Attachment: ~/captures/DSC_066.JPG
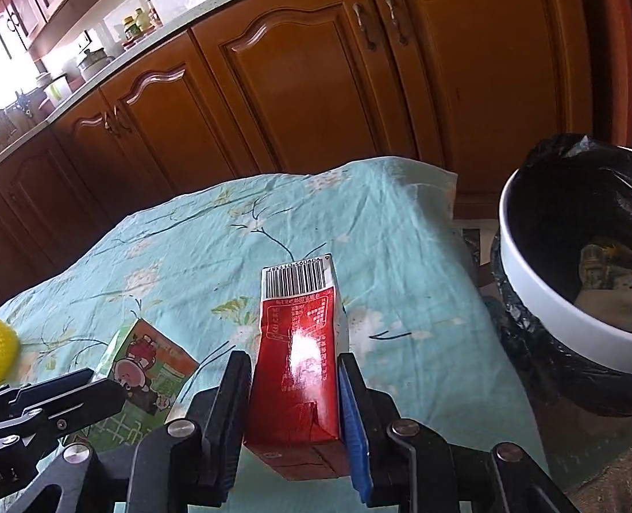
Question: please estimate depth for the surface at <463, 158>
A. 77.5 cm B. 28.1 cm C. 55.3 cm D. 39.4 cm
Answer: A.

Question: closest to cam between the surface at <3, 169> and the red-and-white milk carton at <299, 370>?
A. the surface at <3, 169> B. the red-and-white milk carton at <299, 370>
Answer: B.

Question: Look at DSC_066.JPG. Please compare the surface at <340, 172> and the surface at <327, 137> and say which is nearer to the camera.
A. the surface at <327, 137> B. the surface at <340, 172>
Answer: B.

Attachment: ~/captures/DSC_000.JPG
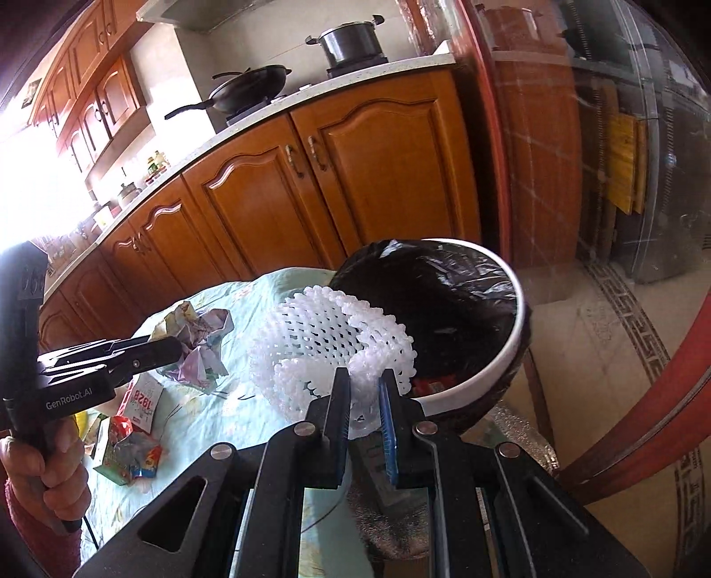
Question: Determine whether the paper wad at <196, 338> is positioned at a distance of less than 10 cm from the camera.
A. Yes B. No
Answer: B.

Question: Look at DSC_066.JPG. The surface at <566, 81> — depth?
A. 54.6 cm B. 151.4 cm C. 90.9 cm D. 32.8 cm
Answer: A.

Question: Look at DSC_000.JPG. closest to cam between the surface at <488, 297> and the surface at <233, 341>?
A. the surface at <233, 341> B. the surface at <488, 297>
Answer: B.

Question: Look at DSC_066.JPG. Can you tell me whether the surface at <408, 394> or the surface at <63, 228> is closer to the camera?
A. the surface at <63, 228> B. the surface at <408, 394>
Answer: B.

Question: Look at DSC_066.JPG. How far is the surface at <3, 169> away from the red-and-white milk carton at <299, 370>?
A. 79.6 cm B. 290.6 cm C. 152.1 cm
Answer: C.

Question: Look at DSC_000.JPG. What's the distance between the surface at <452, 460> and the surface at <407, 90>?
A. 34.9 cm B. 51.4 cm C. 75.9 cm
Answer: C.

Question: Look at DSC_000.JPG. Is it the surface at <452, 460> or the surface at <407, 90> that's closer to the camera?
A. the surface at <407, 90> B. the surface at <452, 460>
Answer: B.

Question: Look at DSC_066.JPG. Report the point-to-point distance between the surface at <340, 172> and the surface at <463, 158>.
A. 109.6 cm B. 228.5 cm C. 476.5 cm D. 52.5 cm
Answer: D.

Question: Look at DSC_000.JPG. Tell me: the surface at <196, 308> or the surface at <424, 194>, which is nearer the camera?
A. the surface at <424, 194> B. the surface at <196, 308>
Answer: B.

